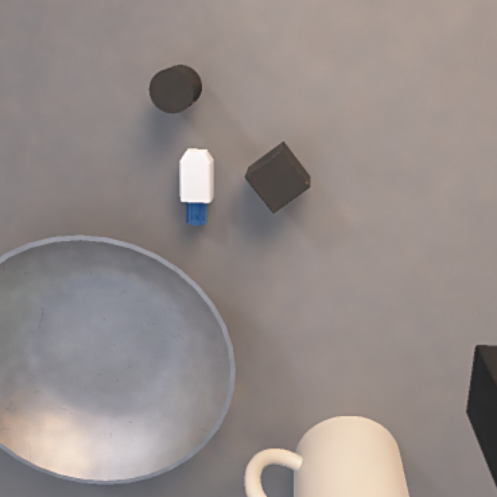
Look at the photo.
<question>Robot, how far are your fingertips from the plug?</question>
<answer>27.2 centimetres</answer>
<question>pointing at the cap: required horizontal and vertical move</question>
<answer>left 5.8 centimetres, up 2.1 centimetres</answer>
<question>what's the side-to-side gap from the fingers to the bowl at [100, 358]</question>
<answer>left 12.6 centimetres</answer>
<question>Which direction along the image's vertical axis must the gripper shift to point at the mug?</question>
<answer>down</answer>
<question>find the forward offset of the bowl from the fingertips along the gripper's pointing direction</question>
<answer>27.4 centimetres</answer>
